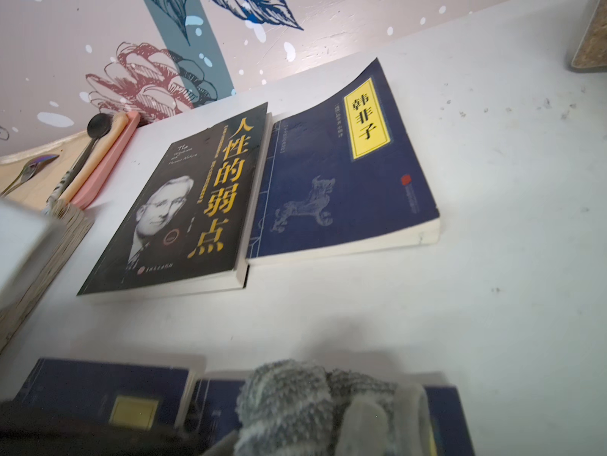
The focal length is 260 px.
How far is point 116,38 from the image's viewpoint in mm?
369

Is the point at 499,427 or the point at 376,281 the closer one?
the point at 499,427

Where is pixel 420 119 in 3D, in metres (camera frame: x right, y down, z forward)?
(0.097, -0.085, 0.223)

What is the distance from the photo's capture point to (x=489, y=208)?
0.15 meters

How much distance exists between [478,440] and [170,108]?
1.764 feet

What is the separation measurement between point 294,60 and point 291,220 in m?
0.31

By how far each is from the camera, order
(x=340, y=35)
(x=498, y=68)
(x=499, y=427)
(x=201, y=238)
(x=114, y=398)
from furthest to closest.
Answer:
(x=340, y=35) → (x=498, y=68) → (x=201, y=238) → (x=114, y=398) → (x=499, y=427)

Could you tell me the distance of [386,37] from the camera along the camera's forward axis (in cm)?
35.7

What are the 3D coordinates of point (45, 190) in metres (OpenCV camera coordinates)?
(-0.402, -0.054, 0.371)

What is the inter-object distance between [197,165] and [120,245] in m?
0.10

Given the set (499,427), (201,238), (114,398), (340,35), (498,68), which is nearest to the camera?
(499,427)

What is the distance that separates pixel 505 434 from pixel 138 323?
21.2 cm

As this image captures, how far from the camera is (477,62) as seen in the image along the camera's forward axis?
0.25 metres

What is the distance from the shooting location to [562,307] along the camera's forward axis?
0.12m

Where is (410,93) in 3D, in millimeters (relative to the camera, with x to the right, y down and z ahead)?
(99, -117, 249)

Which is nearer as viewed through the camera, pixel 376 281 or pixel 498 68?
pixel 376 281

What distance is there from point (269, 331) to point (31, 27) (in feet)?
1.80

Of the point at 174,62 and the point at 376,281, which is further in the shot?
the point at 174,62

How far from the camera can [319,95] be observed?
0.33 m

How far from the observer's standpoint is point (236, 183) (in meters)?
0.22

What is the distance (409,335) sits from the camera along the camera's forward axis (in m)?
0.12

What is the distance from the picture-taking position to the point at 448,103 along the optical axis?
0.23 meters

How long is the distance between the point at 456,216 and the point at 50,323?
32.3 centimetres
